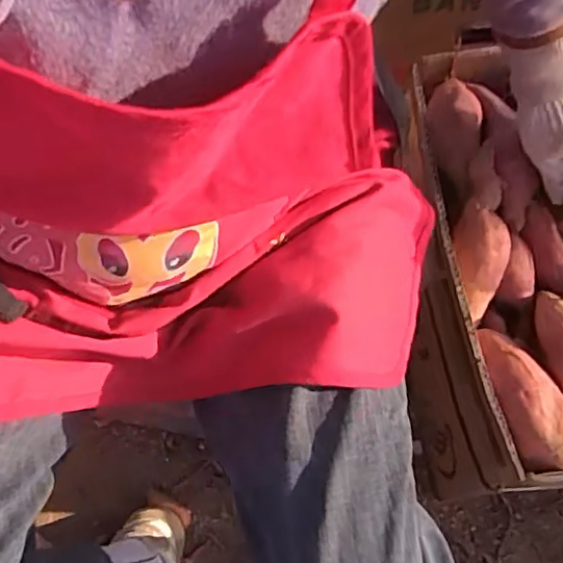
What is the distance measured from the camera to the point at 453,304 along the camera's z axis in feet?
1.973

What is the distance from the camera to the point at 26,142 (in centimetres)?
28.6

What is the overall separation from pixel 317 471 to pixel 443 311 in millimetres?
306

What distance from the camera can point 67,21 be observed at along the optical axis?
0.225 meters

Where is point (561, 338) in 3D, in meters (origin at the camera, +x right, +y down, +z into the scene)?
(0.257, 0.058, 0.587)

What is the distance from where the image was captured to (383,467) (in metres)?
0.381

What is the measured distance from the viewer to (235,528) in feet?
2.480

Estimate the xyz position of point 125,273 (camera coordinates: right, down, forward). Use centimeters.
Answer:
(-9.8, -0.1, 40.2)

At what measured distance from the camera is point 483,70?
0.654 meters

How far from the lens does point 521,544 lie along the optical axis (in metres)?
0.752

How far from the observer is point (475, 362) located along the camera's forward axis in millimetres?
567

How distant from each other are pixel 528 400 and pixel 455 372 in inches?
3.46

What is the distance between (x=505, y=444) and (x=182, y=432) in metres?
0.418

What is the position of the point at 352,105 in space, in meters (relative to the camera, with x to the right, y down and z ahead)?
(0.034, -0.080, 0.321)

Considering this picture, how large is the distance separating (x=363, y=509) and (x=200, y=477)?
460mm

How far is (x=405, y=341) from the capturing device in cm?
44.9
